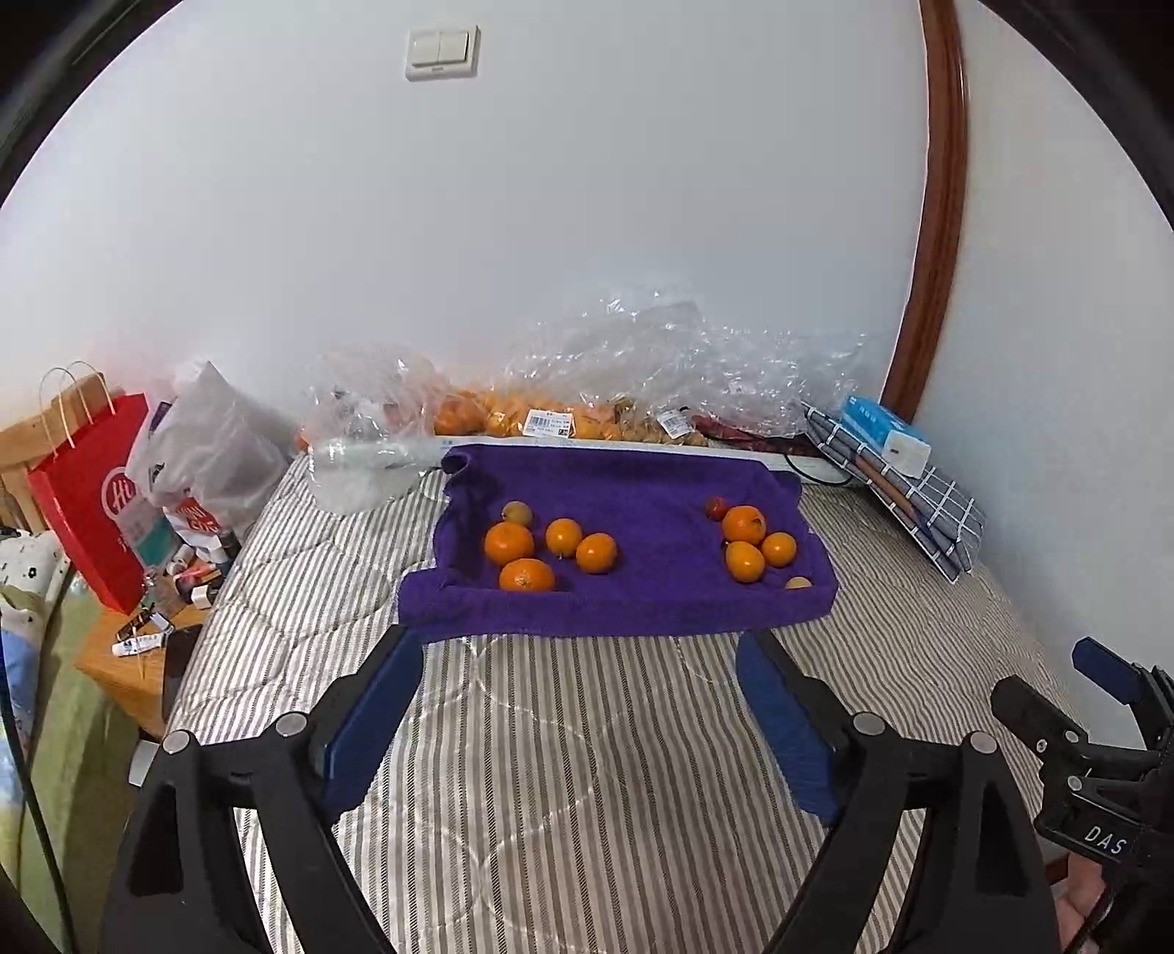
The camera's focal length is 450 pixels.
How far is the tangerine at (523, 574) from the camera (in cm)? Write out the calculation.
True span ≈ 4.0 cm
Opposite edges: (499, 575), (553, 573)
Apparent span = √((553 - 499)² + (575 - 573)²) = 54 px
Distance = focal length · true span / apparent span = 450 · 4.0 / 54 = 33.3 cm
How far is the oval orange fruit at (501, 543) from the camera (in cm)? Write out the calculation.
True span ≈ 4.2 cm
Opposite edges: (483, 550), (531, 533)
Apparent span = √((531 - 483)² + (550 - 533)²) = 51 px
Distance = focal length · true span / apparent span = 450 · 4.2 / 51 = 37.1 cm
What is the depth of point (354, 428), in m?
0.407
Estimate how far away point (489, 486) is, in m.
0.451
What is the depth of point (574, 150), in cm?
43.5
